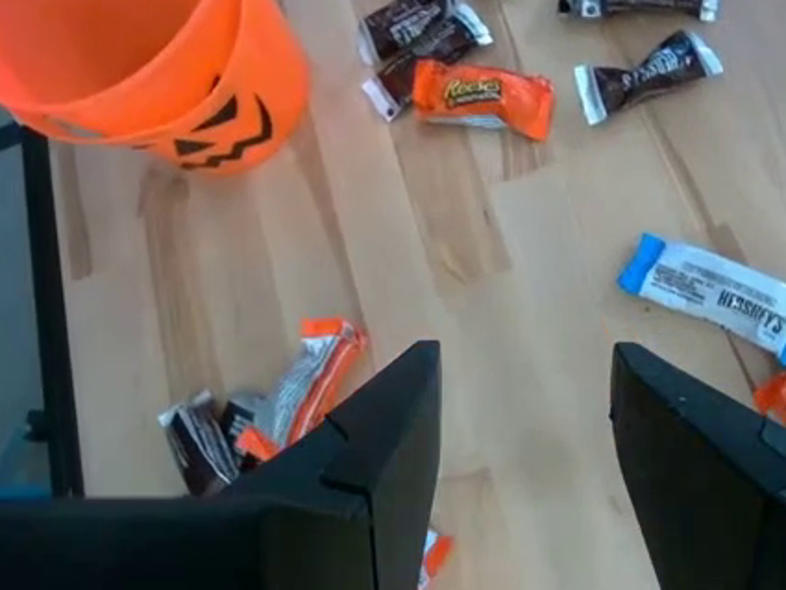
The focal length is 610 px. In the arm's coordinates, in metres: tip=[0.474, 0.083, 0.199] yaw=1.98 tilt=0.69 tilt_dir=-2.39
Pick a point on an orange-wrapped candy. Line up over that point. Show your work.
Orange-wrapped candy: at (472, 95)
Going straight down, the gripper lands at: (611, 422)
Offset right in the picture ≈ -0.064 m
Offset up in the picture ≈ 0.173 m
Picture right, in the arm's axes = (cos(yaw), sin(yaw)) = (cos(1.98), sin(1.98)) = (-0.398, 0.917)
Picture up, in the arm's axes = (-sin(yaw), cos(yaw)) = (-0.917, -0.398)
Move = offset right × picture right + offset up × picture up = -0.064 × (-0.398, 0.917) + 0.173 × (-0.917, -0.398) = (-0.133, -0.128) m
New position = tip + move = (0.474, 0.083) + (-0.133, -0.128) = (0.341, -0.045) m
Distance to move = √((-0.133)² + (-0.128)²) = 0.185 m
Lined up already (within 0.02 m)? 0.185 ≥ 0.02, so no
